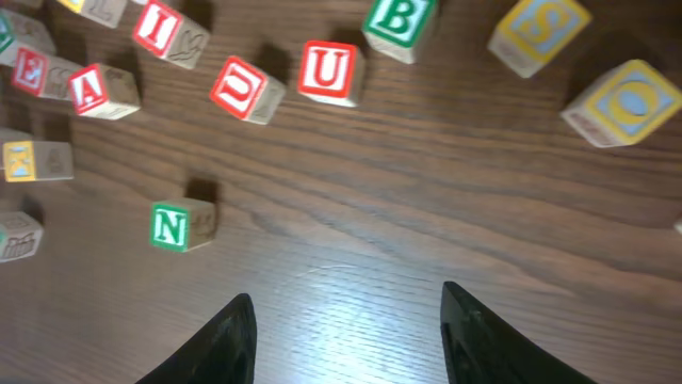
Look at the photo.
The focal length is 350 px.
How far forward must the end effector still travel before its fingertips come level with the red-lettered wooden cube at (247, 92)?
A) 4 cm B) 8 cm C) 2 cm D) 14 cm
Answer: D
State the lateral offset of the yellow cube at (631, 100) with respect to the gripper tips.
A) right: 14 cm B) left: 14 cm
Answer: A
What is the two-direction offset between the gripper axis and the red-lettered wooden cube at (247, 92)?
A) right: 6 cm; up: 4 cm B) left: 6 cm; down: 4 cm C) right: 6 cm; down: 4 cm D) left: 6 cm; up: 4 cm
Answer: D
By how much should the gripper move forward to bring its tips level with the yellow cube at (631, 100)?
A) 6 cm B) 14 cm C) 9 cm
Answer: C
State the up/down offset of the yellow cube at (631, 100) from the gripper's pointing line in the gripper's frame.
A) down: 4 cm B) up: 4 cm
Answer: B
